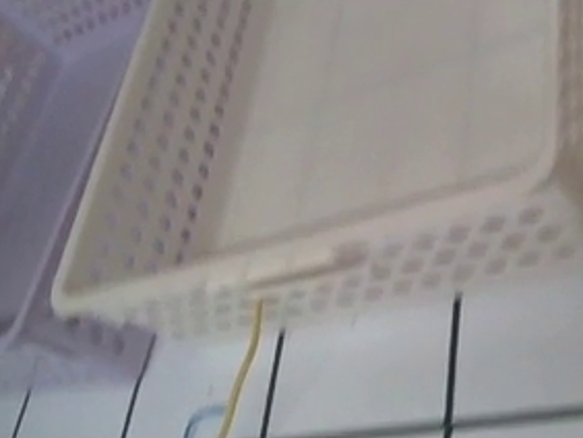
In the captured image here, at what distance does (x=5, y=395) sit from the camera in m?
0.542

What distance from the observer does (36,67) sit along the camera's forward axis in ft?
2.397

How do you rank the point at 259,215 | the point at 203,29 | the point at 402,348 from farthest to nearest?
the point at 203,29, the point at 259,215, the point at 402,348

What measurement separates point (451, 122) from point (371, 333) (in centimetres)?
11.4

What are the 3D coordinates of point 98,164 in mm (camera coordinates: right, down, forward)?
(-95, -27, 433)

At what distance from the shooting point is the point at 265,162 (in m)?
0.487

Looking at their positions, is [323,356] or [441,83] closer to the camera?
[323,356]

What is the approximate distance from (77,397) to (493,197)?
0.318 metres

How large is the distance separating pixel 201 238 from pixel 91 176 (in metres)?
0.071

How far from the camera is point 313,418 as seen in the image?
0.370m

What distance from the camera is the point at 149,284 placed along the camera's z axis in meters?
0.364

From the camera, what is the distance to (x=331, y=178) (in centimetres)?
44.2

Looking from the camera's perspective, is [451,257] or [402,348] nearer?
[451,257]

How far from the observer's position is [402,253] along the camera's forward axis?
298 mm

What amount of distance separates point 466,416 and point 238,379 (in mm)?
114

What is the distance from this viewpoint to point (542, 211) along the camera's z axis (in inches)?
10.53

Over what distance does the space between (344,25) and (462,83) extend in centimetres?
12.0

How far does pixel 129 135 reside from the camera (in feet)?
1.480

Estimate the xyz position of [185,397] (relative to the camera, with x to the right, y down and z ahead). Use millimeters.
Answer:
(-53, 92, 433)

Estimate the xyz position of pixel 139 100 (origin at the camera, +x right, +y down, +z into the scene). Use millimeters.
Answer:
(-79, -63, 462)

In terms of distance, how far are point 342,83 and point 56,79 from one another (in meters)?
0.344

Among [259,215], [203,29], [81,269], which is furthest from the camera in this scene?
[203,29]

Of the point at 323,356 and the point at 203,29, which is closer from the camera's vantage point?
the point at 323,356
